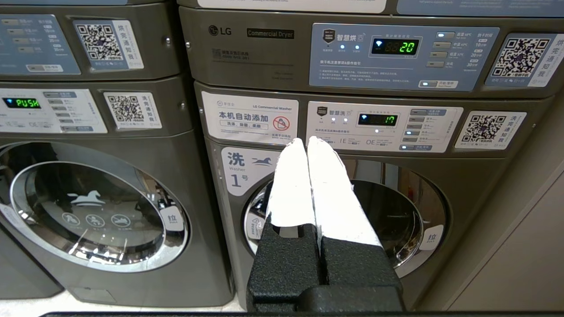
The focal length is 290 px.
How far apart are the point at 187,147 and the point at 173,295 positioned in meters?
0.71

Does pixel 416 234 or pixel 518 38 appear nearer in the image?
pixel 518 38

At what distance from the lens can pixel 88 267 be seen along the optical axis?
96.9 cm

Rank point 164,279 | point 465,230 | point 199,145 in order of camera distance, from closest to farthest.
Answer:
point 199,145, point 465,230, point 164,279

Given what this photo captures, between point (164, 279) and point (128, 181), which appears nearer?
point (128, 181)

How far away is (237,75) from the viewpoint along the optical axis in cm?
51.7

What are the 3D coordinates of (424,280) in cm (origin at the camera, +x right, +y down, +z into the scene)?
(45.1, 38.6, 90.9)

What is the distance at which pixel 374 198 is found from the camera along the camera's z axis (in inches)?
27.42

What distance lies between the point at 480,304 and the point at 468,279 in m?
0.15

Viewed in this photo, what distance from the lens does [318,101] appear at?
0.53 meters

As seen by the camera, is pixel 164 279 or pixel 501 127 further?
pixel 164 279

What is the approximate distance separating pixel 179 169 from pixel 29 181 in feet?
1.37

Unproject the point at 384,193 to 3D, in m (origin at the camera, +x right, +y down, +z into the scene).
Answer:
(0.244, 0.084, 0.686)

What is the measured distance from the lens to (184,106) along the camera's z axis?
0.62 meters

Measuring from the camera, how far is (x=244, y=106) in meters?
0.55

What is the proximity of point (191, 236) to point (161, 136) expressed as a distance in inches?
14.61

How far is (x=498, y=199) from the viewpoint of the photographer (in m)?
0.74

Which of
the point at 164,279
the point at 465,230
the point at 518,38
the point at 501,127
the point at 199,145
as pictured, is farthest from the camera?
the point at 164,279

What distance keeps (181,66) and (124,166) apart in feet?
0.98

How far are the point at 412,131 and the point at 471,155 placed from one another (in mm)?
161

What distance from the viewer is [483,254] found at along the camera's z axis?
2.720ft

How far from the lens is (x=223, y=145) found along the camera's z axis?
0.62 metres

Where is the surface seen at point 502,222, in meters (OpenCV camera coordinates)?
(0.580, 0.168, 0.755)
